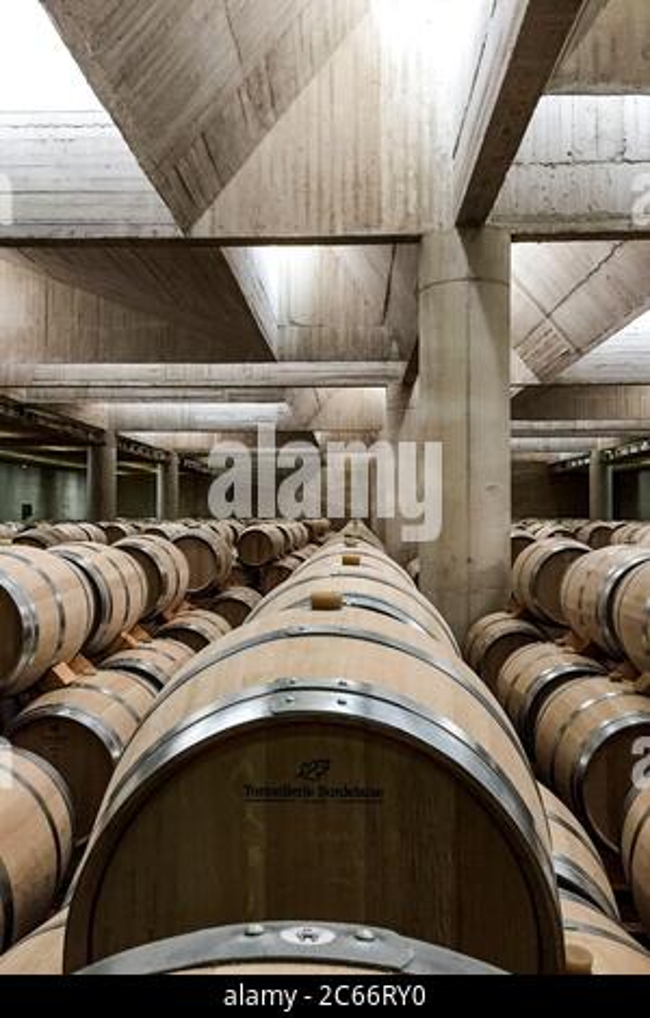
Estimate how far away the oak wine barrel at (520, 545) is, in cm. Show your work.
Edges: (534, 537), (510, 563)
Real size ≈ 34.3 cm
Apparent size = √((534 − 510)² + (563 − 537)²) = 35 px
Focal length ≈ 950 px
Depth = focal length × real size ÷ apparent size = 950 × 34.3 ÷ 35 = 931.0 cm
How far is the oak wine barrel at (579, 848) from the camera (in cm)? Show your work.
Edges: (539, 784), (619, 922)
Real size ≈ 45.9 cm
Apparent size = √((619 − 539)² + (922 − 784)²) = 160 px
Depth = focal length × real size ÷ apparent size = 950 × 45.9 ÷ 160 = 272.5 cm
